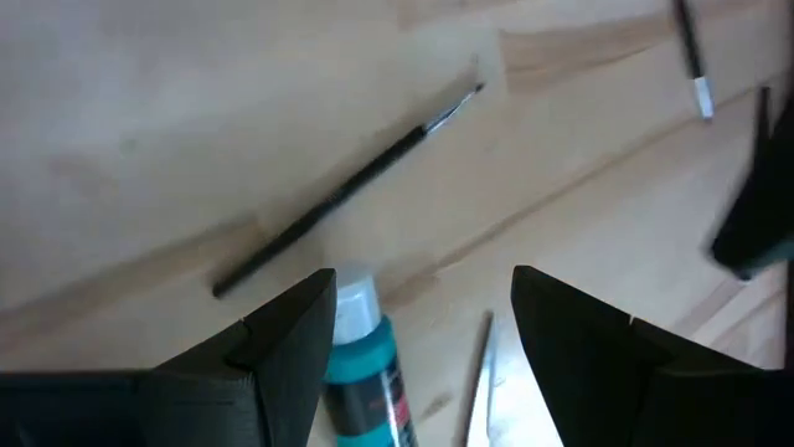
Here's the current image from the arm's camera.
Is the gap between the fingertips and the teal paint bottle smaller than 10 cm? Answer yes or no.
yes
